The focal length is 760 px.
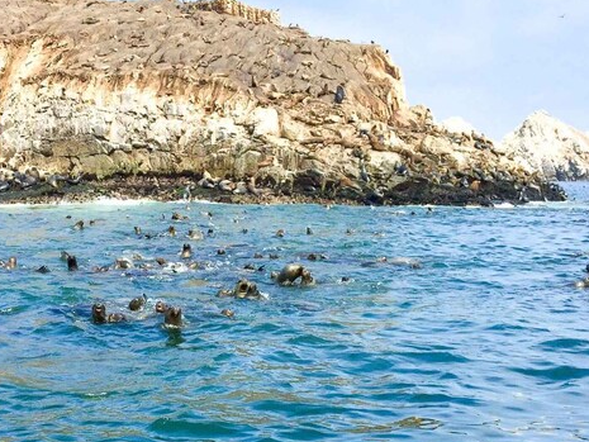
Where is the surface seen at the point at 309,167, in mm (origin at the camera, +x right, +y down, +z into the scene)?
(915, -3304, 47519)

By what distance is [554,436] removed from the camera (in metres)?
7.65

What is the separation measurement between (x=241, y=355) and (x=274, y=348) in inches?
24.4

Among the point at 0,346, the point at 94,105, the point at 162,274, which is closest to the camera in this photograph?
the point at 0,346

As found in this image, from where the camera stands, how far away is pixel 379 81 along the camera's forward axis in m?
57.3

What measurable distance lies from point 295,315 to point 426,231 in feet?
57.5

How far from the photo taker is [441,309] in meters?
14.7

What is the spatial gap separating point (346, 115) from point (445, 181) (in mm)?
7854

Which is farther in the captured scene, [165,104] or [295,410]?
[165,104]

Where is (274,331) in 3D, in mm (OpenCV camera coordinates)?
(-341, 1825, 12582)

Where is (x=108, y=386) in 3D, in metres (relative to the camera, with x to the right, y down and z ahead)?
(-2.28, 2.04, 9.17)

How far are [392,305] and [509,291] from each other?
3.35 metres

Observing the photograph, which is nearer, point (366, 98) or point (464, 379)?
point (464, 379)

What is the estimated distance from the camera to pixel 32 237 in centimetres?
2609

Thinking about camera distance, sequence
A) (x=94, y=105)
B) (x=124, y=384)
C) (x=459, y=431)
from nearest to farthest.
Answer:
(x=459, y=431) → (x=124, y=384) → (x=94, y=105)

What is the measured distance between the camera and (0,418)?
25.8 feet

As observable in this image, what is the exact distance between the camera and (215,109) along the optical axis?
4891 centimetres

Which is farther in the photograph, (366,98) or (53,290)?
(366,98)

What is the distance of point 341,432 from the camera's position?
300 inches

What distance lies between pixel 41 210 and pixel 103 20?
2424cm

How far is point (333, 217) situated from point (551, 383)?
26968 mm

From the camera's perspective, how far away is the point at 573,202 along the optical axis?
55653 mm

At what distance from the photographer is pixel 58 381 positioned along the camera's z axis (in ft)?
30.7
